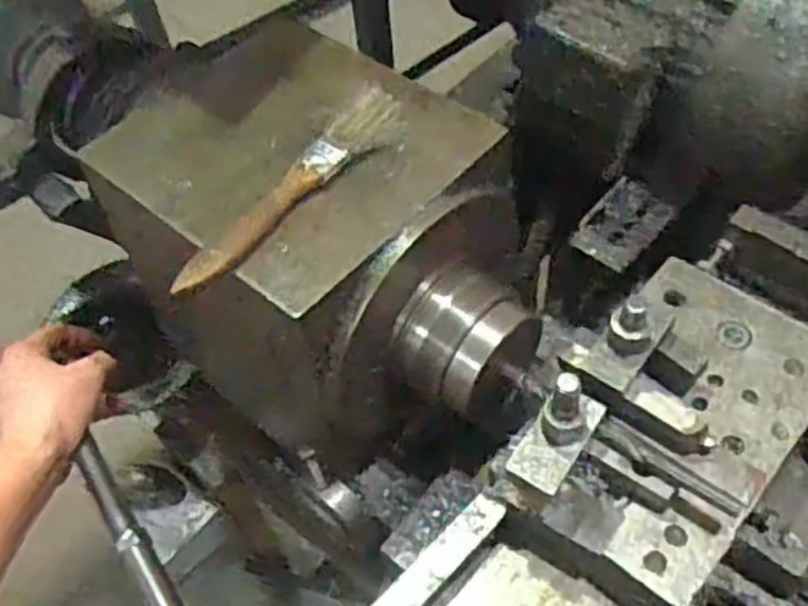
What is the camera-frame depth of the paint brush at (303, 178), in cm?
41.1
